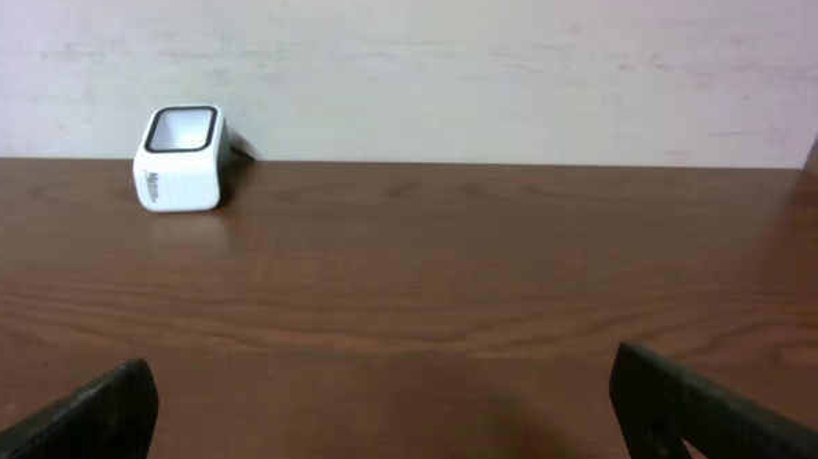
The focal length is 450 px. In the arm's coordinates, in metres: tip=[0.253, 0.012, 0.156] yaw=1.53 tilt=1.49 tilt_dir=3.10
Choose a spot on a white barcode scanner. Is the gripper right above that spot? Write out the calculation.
White barcode scanner: pixel (183, 154)
Going straight down, the gripper lands: below the picture
Offset right in the picture ≈ -0.203 m
Offset up in the picture ≈ 0.381 m
Picture right, in the arm's axes = (cos(yaw), sin(yaw)) = (cos(1.53), sin(1.53)) = (0.041, 0.999)
Picture up, in the arm's axes = (-sin(yaw), cos(yaw)) = (-0.999, 0.041)
Move = offset right * picture right + offset up * picture up = -0.203 * (0.041, 0.999) + 0.381 * (-0.999, 0.041) = (-0.389, -0.187) m
Target = tip + move = (0.253, 0.012) + (-0.389, -0.187) = (-0.136, -0.175) m
Distance to move = sqrt((-0.389)^2 + (-0.187)^2) = 0.432 m
Lined up (within 0.02 m)? 0.432 >= 0.02, so no
